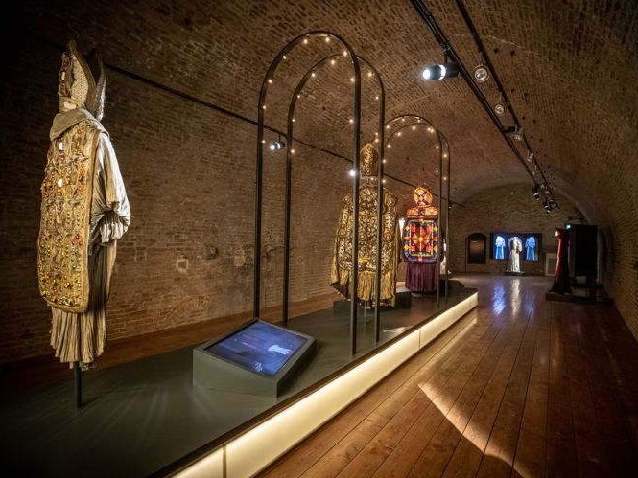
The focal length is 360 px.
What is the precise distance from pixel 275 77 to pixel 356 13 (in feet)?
5.29

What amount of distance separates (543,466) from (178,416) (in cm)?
241

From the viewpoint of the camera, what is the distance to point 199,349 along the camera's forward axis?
8.82 ft

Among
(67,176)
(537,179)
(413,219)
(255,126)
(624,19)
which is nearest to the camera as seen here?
(67,176)

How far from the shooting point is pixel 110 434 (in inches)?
80.3

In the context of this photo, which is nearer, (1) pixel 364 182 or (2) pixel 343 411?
(2) pixel 343 411

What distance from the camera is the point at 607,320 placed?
7316 mm

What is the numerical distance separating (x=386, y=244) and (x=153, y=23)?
411 cm

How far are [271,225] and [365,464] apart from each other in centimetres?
566

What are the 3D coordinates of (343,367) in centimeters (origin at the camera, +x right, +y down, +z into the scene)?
(22, 111, 309)

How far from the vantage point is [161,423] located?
2150 millimetres

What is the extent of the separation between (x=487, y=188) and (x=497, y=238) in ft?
8.85

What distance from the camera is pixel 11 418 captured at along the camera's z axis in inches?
88.5

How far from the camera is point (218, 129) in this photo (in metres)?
6.11

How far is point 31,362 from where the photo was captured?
13.6ft

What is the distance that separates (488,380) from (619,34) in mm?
3691

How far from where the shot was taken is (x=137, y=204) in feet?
17.4

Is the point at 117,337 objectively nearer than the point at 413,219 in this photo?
Yes

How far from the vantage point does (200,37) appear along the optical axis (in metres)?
4.89

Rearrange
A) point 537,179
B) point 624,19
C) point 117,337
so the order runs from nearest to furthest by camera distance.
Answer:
1. point 624,19
2. point 117,337
3. point 537,179

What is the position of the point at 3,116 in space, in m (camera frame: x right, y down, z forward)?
(-3.31, -1.29, 3.93)

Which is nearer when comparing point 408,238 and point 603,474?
point 603,474

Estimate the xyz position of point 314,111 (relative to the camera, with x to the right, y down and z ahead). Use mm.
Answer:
(-88, -2625, 7434)
